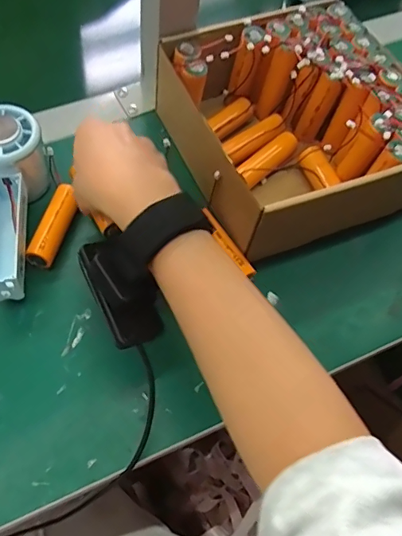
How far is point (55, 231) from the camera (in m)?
0.369
